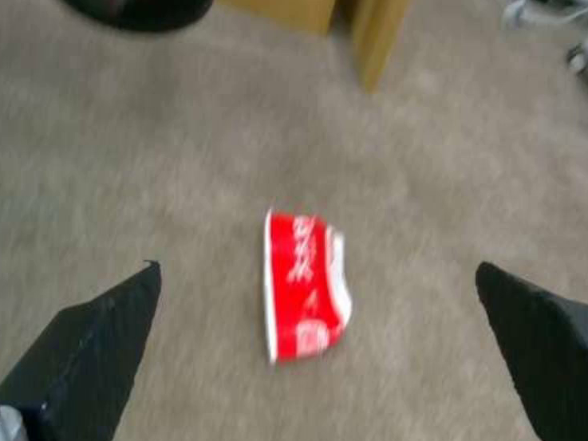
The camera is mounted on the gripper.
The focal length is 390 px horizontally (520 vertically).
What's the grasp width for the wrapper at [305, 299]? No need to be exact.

110 mm

